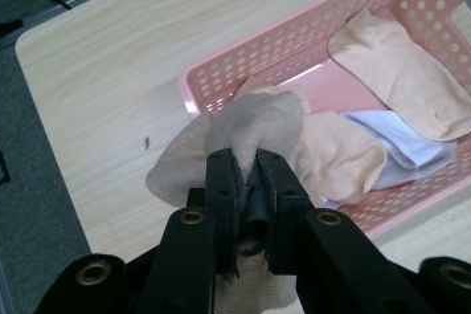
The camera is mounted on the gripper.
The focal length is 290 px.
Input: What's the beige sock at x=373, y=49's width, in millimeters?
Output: 79 mm
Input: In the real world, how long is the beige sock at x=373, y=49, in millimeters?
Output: 180 mm
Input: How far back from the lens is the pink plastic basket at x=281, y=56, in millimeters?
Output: 334 mm
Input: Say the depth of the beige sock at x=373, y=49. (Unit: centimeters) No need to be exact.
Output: 34 cm
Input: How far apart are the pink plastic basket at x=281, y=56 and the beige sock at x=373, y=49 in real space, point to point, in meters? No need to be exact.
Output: 0.11 m
